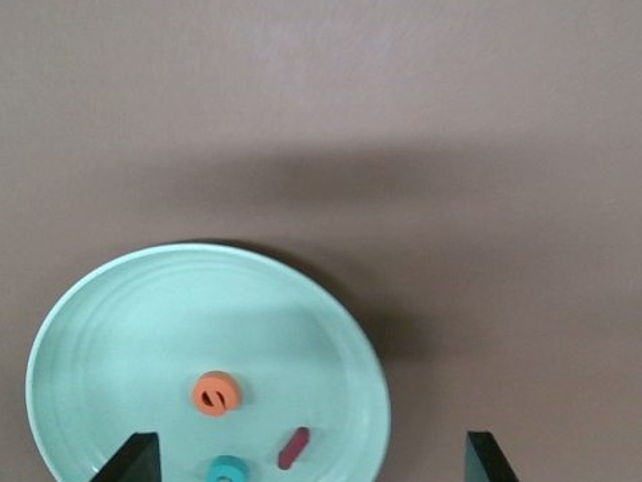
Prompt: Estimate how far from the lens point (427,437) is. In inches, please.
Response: 12.1 in

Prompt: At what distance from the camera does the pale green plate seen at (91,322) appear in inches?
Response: 11.3 in

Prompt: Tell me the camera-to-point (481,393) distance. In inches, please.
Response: 11.8 in

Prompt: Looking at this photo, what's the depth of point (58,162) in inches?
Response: 10.9 in

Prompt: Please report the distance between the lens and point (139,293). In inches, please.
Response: 11.3 in

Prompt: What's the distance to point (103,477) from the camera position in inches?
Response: 4.9 in

